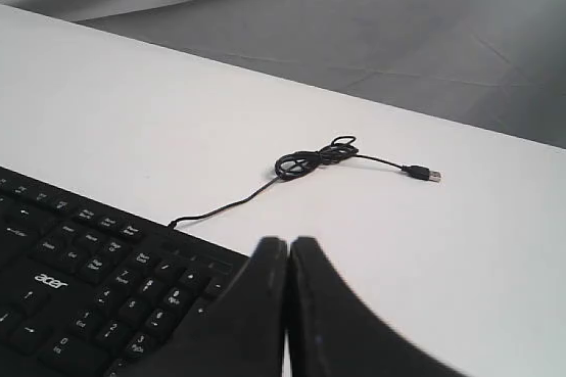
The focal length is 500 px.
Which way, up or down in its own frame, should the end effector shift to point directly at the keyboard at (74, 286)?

It's down.

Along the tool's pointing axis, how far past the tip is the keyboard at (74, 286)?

0.170 m forward.

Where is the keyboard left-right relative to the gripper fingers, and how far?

It's 0.129 m to the left.

